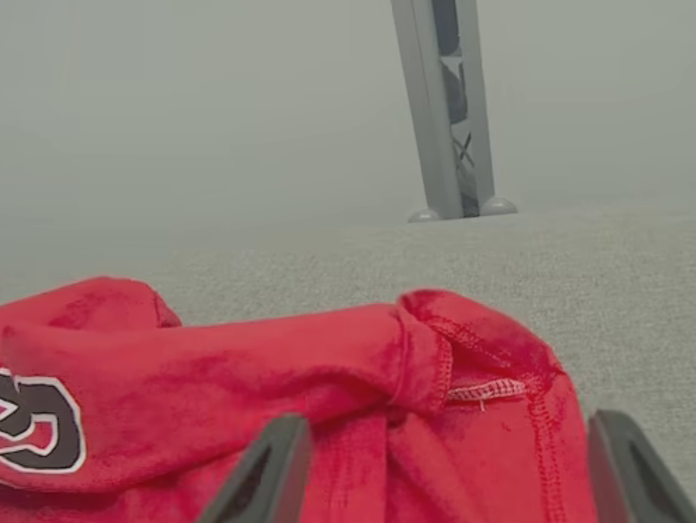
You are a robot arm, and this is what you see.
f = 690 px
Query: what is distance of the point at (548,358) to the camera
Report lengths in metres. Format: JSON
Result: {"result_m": 0.25}
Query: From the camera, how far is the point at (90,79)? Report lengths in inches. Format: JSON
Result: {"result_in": 29}
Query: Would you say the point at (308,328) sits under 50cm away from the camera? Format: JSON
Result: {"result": true}
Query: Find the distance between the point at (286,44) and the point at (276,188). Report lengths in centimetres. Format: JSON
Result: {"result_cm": 14}
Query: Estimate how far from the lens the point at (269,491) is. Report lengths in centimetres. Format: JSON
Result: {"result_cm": 9}
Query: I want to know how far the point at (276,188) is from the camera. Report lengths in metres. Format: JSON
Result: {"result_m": 0.75}
